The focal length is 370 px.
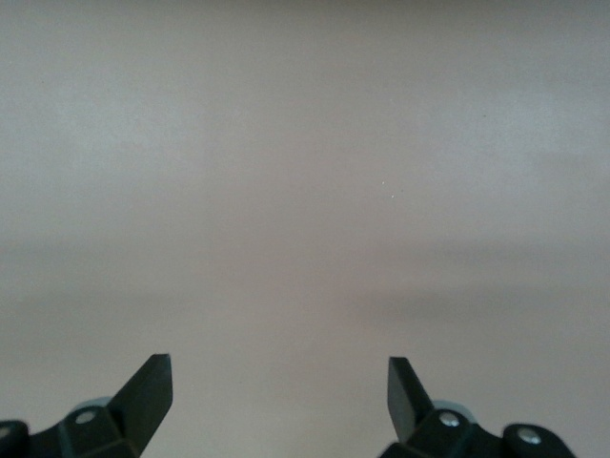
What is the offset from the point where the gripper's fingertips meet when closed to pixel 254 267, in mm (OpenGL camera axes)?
(-65, 7, -364)

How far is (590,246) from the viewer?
524 millimetres

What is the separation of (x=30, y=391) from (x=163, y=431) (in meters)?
0.208

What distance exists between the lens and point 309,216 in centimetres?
51.7

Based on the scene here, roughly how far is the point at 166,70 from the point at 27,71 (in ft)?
0.603

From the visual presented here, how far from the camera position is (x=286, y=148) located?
50.2cm

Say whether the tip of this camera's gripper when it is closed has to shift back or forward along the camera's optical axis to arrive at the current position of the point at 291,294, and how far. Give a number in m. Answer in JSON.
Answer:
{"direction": "forward", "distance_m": 0.370}

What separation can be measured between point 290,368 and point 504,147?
0.440m

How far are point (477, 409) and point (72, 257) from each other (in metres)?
0.644

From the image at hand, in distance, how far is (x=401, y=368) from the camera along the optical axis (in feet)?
0.439

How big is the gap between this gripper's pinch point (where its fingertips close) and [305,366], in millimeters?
413

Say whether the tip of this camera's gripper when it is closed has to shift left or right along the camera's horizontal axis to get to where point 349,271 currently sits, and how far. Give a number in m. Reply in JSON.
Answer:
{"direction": "right", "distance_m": 0.071}

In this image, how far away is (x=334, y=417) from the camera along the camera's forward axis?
56.4 cm

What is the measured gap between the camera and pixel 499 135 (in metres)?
0.500

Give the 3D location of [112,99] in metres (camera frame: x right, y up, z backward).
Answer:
(-0.260, 0.175, -0.490)

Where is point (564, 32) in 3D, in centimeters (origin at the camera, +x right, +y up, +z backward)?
(33.8, 25.9, -48.0)

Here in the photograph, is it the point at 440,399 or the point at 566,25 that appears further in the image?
the point at 440,399

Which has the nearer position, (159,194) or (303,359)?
(159,194)

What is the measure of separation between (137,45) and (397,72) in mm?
345

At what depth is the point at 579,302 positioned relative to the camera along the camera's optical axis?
0.537 metres

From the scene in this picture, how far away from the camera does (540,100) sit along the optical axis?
0.493m

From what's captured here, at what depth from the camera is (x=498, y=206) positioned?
515 mm

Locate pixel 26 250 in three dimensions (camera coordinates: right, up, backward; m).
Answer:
(-0.401, -0.028, -0.521)

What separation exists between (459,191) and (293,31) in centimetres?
31.0

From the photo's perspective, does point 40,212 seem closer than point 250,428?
Yes
